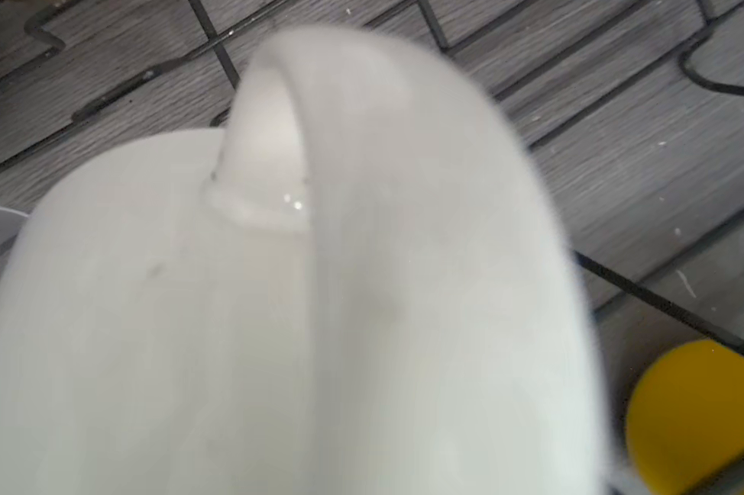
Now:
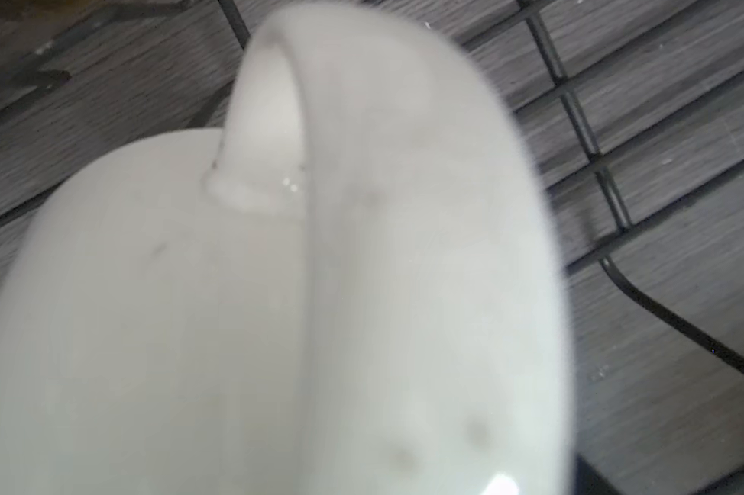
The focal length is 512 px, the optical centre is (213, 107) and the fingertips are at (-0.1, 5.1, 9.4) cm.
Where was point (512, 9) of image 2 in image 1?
out of view
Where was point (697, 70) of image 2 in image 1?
[555, 46]
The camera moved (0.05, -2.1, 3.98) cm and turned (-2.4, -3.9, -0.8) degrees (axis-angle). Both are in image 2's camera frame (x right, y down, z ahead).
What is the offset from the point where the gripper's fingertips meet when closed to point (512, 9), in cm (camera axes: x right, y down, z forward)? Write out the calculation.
In image 1: out of view, so can't triangulate
Depth ≈ 17.1 cm
Right of the camera ≈ 10.0 cm
Down from the camera ≈ -3.1 cm
From the fingertips = (right, down, depth) − fingertips = (10.0, -3.1, 17.1) − (-0.1, 5.1, 9.4) = (10.1, -8.2, 7.7) cm
Is that point where the fingertips would close? no
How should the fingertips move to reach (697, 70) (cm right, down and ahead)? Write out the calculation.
In image 1: (555, 46)
Lens distortion: small
Without the rotation = (555, 46) rotated by (2.4, 3.9, 0.8) degrees = (611, 26)
Parallax in x = 611 − 697 = -86 px
Pixels from centre = 611 − 213 = 398 px
Depth = (focal length × move right − pixels from centre × move ahead) ÷ parallax = (512 × 0.05 − 398 × 3.98) ÷ (-86) = (25.6 − 1584.04) ÷ (-86) = -1558.44 ÷ (-86) = 18.1 cm
Right of the camera = (x − centre x) × depth ÷ focal length = (697 − 213) × 18.1 ÷ 512 = 17.1 cm
Down from the camera = (y − centre y) × depth ÷ focal length = (70 − 107) × 18.1 ÷ 512 = -1.3 cm
From the fingertips = (right, down, depth) − fingertips = (17.1, -1.3, 18.1) − (-0.1, 5.1, 9.4) = (17.2, -6.4, 8.7) cm
Is that point where the fingertips would close? no
